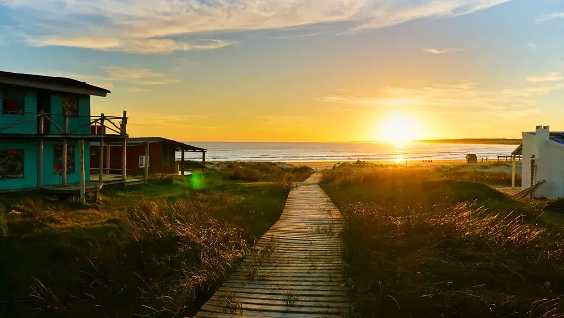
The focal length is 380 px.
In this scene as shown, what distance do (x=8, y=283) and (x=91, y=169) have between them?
57.1ft

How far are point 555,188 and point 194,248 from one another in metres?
25.1

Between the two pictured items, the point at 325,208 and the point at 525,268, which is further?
the point at 325,208

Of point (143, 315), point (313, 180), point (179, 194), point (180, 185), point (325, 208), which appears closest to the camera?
point (143, 315)

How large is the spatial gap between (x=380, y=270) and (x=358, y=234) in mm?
2464

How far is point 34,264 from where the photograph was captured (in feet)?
32.2

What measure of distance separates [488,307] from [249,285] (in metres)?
4.40

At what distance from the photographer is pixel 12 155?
16062 millimetres

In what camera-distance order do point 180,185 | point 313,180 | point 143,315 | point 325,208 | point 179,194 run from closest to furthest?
1. point 143,315
2. point 325,208
3. point 179,194
4. point 180,185
5. point 313,180

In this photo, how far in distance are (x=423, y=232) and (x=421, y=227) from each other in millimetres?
299

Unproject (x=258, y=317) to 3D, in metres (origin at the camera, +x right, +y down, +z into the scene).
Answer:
(-0.42, 2.75, 6.54)

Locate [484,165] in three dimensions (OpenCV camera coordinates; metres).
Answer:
(27.11, 0.91, 50.31)

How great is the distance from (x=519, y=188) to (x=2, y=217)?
32.9m

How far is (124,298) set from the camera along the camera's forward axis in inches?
329

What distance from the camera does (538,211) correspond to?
573 inches

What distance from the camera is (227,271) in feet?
27.8

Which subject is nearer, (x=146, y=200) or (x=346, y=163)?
(x=146, y=200)

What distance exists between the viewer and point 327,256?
9602 millimetres

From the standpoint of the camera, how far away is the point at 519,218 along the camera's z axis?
1300 centimetres

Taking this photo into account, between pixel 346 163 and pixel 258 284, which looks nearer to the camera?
pixel 258 284

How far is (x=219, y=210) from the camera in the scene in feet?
49.2

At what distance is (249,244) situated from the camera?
35.1 feet

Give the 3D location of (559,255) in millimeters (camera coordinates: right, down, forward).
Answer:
(6137, 2131, 8289)
